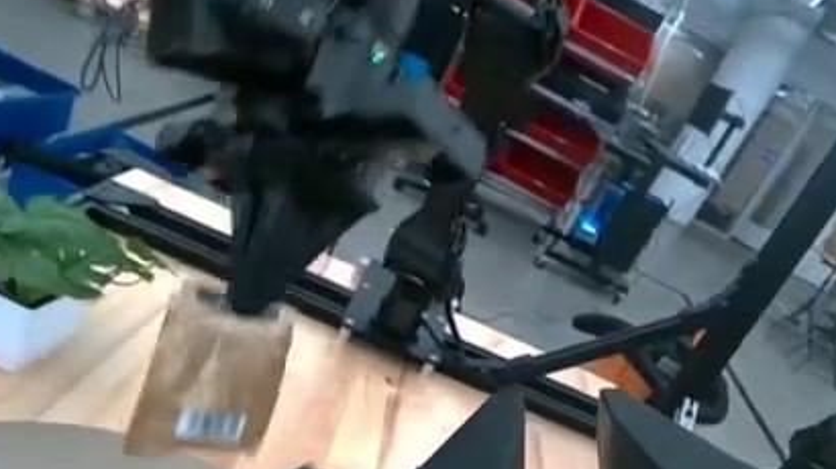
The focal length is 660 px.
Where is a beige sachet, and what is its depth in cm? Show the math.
Pixel: (213, 378)
Opposite edges: (150, 363), (273, 406)
Size in the image = √((273 - 150)² + (406 - 363)²) = 130 px
Real size ≈ 5.9 cm
Distance = focal length · real size / size in the image = 660 · 5.9 / 130 = 30.0 cm
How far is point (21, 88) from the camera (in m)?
2.554
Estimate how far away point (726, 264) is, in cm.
508.0
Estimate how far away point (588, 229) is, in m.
4.188
